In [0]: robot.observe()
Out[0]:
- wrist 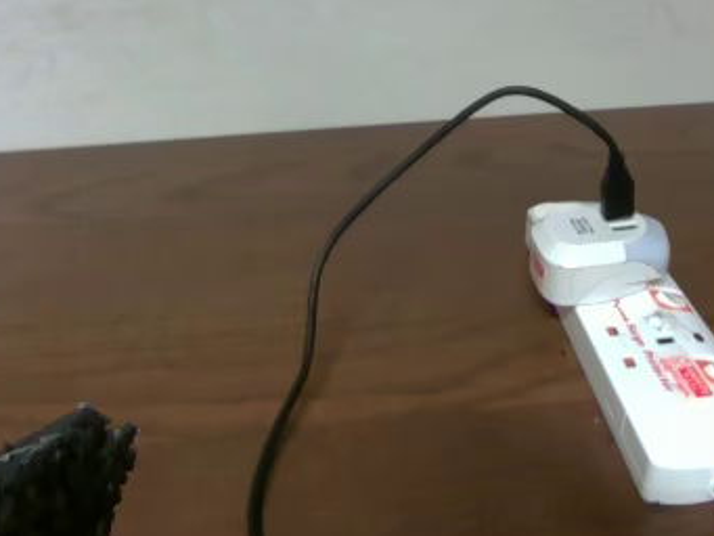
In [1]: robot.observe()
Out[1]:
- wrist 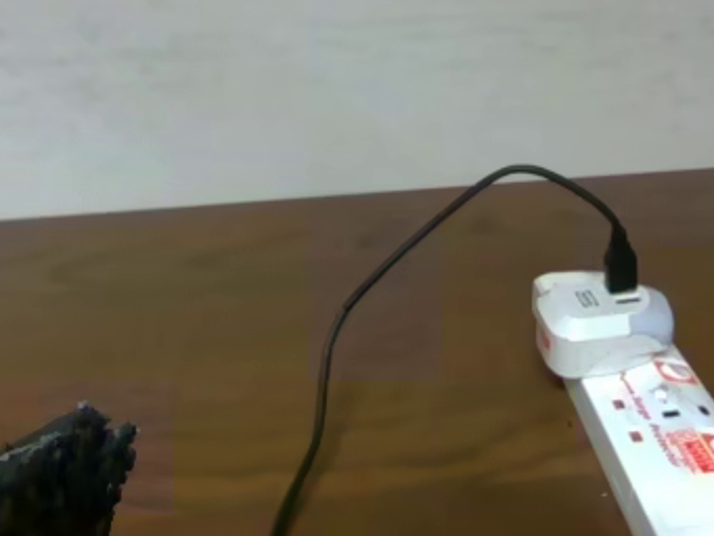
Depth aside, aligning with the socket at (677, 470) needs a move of 10 cm to the right and 15 cm down.
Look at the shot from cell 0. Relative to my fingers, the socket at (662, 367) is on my right.
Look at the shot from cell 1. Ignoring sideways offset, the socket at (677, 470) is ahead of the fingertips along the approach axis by 15 cm.
